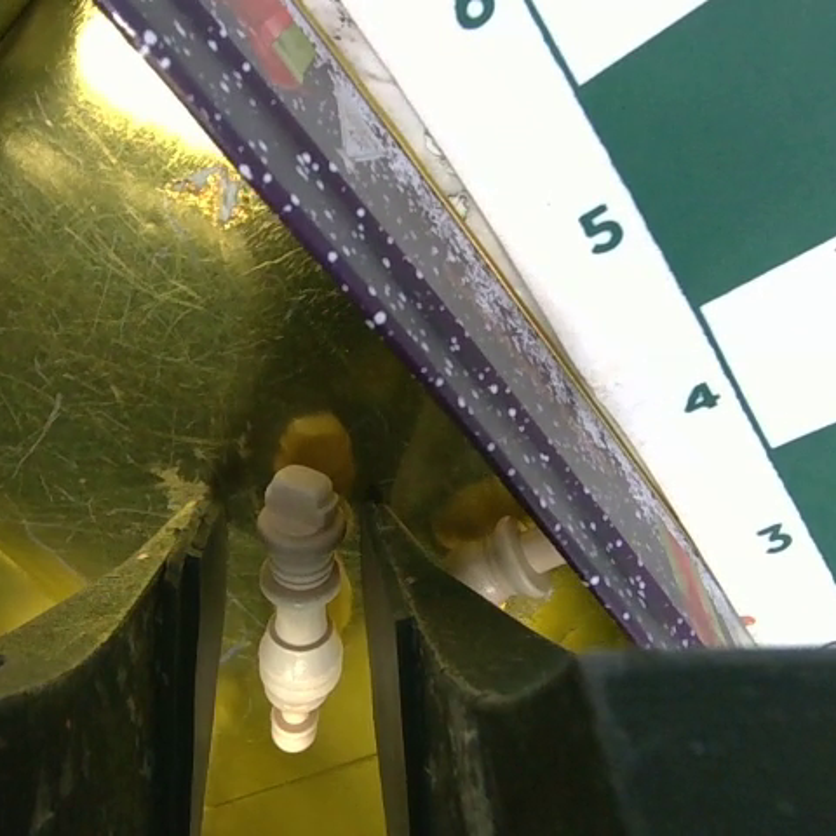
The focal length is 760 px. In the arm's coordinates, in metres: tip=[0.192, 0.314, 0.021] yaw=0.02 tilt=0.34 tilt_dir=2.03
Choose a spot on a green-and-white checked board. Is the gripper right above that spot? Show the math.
Green-and-white checked board: at (751, 166)
Where the gripper would land: (290, 518)
Gap right in the picture: about 0.067 m
Gap up in the picture: about 0.069 m
Picture right, in the arm's axes = (cos(yaw), sin(yaw)) = (cos(0.02), sin(0.02)) = (1.000, 0.020)
Picture up, in the arm's axes = (-sin(yaw), cos(yaw)) = (-0.020, 1.000)
Move = gap right * picture right + gap up * picture up = 0.067 * (1.000, 0.020) + 0.069 * (-0.020, 1.000) = (0.066, 0.070) m
Goal = tip + move = (0.192, 0.314) + (0.066, 0.070) = (0.258, 0.384) m
Length of the move = sqrt(0.066^2 + 0.070^2) = 0.096 m
Lined up (within 0.02 m)? 0.096 >= 0.02, so no
